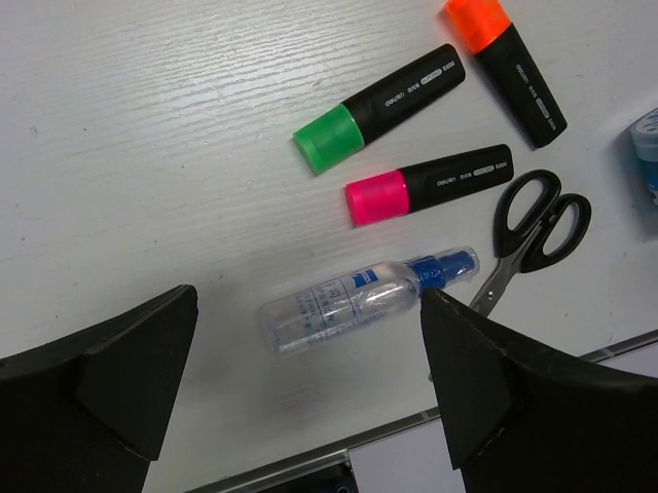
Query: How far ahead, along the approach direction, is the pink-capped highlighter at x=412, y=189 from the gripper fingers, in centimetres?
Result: 9.3 centimetres ahead.
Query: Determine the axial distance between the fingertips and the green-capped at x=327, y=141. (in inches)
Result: That'd be 4.0 inches.
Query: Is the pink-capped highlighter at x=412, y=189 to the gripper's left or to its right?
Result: Pretty sure it's right.
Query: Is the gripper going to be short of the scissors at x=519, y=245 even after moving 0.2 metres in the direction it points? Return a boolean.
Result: False
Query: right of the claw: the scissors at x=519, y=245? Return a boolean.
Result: True
